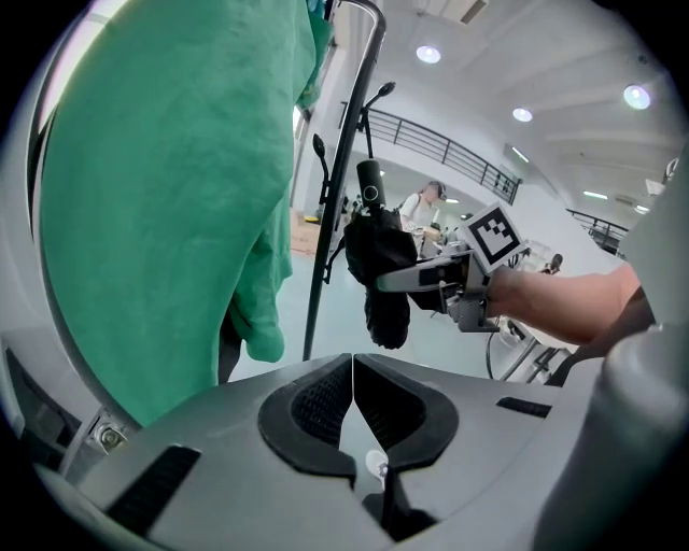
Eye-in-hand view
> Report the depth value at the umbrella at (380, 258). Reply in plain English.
The distance between the camera and the umbrella at (380, 258) comes out to 20.8 cm.
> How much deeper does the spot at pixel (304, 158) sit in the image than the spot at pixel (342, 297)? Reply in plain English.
The range offset of the spot at pixel (304, 158) beyond the spot at pixel (342, 297) is 82.9 cm.
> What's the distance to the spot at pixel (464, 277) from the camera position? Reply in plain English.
The camera depth at the spot at pixel (464, 277) is 17.7 cm.
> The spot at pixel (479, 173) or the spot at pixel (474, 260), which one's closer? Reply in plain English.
Weighing the spot at pixel (474, 260) against the spot at pixel (479, 173) for camera distance, the nearer is the spot at pixel (474, 260).
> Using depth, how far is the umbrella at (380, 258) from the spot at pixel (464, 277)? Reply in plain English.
Measured point to point, the umbrella at (380, 258) and the spot at pixel (464, 277) are 11.0 cm apart.
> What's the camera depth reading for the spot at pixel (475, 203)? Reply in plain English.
The camera is separated from the spot at pixel (475, 203) by 398.8 cm.
